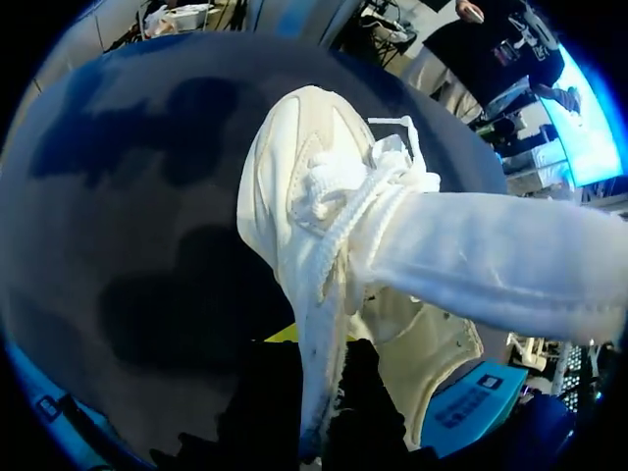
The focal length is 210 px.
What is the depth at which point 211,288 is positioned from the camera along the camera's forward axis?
0.172m

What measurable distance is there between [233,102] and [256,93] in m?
0.033

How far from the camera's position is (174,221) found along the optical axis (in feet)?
0.547

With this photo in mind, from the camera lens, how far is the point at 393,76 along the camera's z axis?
1.021ft

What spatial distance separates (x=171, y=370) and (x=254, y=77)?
0.368m

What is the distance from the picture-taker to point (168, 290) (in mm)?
157

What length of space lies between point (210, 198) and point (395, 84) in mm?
401

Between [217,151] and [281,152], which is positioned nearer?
[281,152]

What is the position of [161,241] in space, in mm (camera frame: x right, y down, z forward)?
(-144, 1, 160)

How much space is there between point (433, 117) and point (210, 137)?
1.394 feet

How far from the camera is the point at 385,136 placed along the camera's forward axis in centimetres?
26.2

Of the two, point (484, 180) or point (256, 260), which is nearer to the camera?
point (256, 260)

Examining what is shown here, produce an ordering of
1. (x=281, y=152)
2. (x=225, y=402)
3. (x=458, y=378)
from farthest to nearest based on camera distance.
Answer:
1. (x=458, y=378)
2. (x=225, y=402)
3. (x=281, y=152)

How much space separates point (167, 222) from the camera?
6.45 inches

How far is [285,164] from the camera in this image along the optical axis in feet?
0.333

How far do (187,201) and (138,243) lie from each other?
0.068 metres

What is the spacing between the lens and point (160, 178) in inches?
6.45

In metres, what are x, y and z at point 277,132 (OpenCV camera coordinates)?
(-0.020, -0.062, 0.108)

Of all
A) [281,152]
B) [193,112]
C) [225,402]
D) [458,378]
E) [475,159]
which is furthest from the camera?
[475,159]

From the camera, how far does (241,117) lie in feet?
0.652

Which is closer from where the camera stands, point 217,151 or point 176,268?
point 176,268

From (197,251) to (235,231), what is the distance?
0.042 metres

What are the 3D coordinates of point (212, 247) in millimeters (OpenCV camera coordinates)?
(-92, 7, 177)
